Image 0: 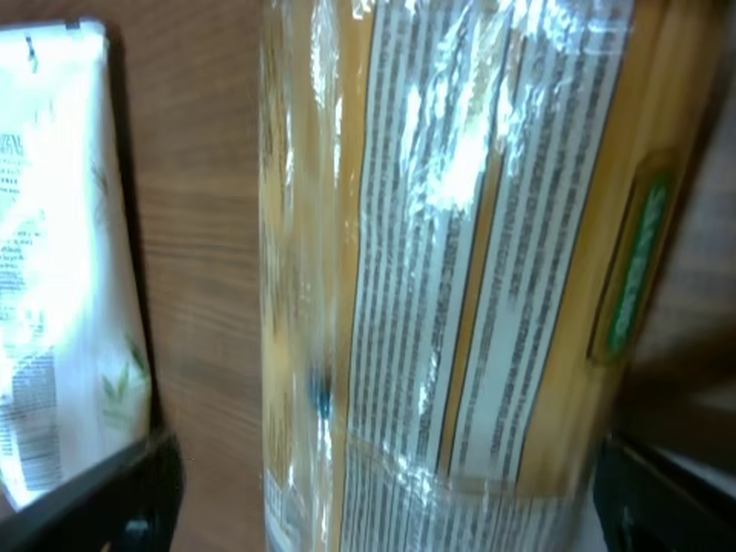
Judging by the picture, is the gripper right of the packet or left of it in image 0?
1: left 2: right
2
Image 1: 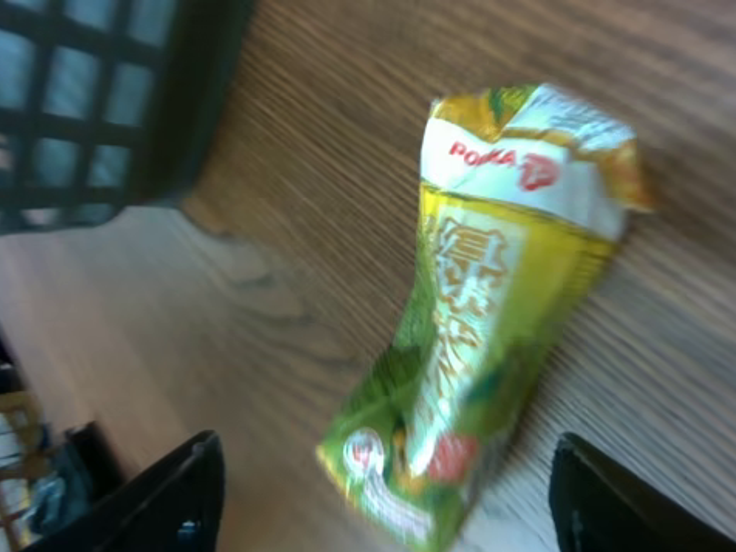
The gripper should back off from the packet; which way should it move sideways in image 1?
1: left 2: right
1
